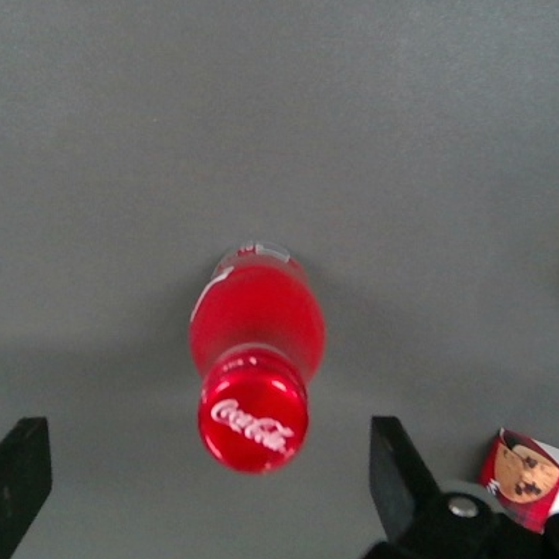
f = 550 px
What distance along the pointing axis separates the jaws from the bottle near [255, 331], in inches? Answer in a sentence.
The approach depth from the fingertips to the bottle near [255, 331] is about 0.8 inches.
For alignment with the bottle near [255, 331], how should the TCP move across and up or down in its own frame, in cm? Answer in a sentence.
The sideways and vertical offset from the gripper's axis to the bottle near [255, 331] is 1.5 centimetres to the right and 2.2 centimetres up.
